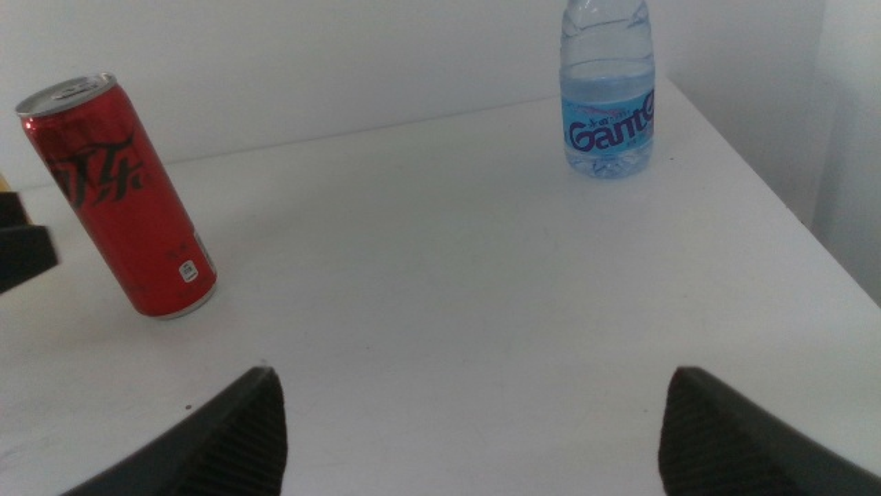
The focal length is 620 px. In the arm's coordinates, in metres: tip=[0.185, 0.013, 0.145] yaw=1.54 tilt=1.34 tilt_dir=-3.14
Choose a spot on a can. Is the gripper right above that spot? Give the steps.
Can: pixel (123, 200)
Where the gripper would land: below the picture
Error right in the picture ≈ -0.203 m
Error up in the picture ≈ 0.238 m
Picture right, in the arm's axes = (cos(yaw), sin(yaw)) = (cos(1.54), sin(1.54)) = (0.031, 1.000)
Picture up, in the arm's axes = (-sin(yaw), cos(yaw)) = (-1.000, 0.031)
Move = error right × picture right + error up × picture up = -0.203 × (0.031, 1.000) + 0.238 × (-1.000, 0.031) = (-0.244, -0.196) m
Goal = tip + move = (0.185, 0.013) + (-0.244, -0.196) = (-0.059, -0.183) m
Distance to move = √((-0.244)² + (-0.196)²) = 0.313 m
Lined up (within 0.02 m)? 0.313 ≥ 0.02, so no
